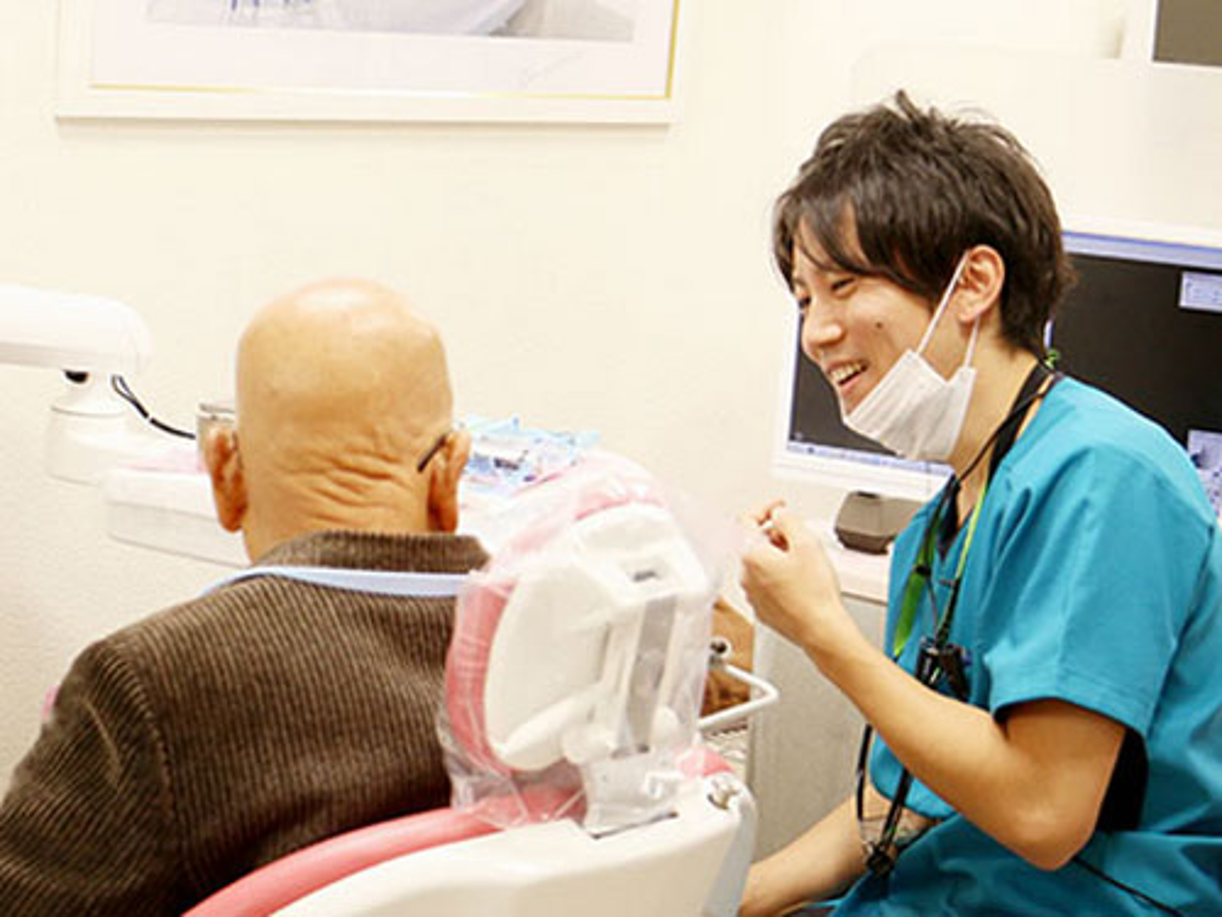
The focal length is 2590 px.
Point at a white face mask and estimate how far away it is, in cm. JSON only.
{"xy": [920, 399], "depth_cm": 234.4}
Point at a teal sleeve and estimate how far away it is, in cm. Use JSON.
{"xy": [1088, 588], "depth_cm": 215.7}
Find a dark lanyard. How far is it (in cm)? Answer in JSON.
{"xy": [920, 583], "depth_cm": 244.2}
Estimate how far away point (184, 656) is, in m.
1.842
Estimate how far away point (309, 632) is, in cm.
190.0
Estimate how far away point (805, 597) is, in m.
2.256
